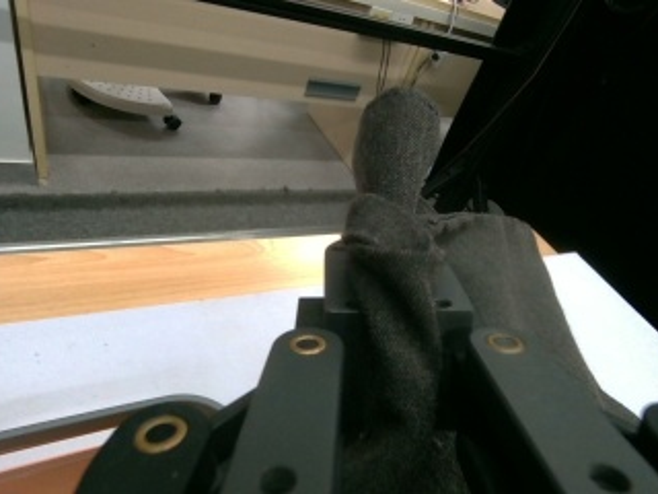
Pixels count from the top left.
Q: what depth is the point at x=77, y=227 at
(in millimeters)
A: Approximately 1235 millimeters.
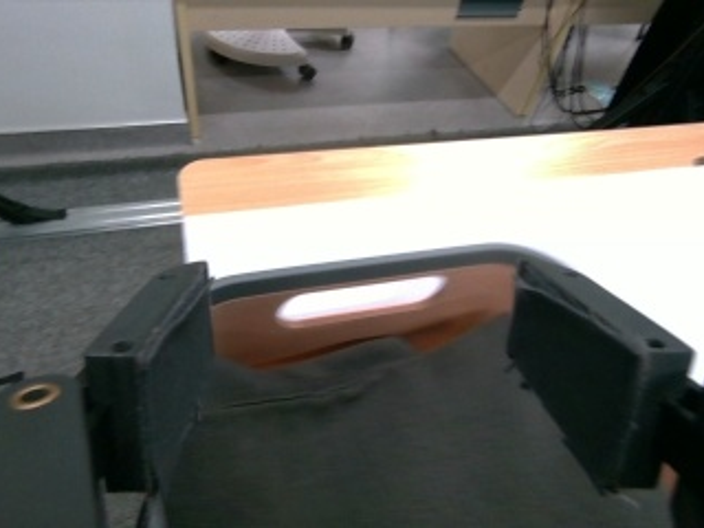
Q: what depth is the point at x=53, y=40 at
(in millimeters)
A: Approximately 1075 millimeters.
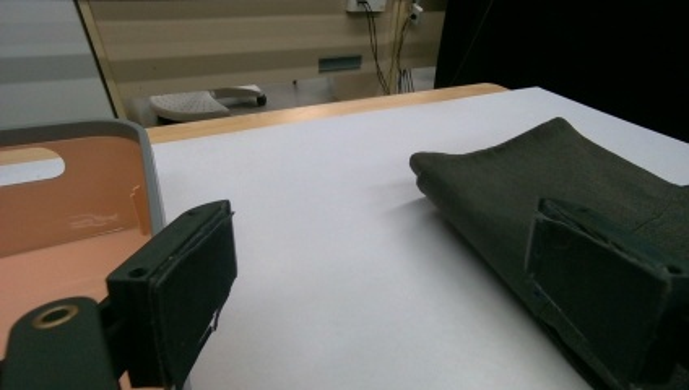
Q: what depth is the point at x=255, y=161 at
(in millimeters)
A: Approximately 371 millimeters.
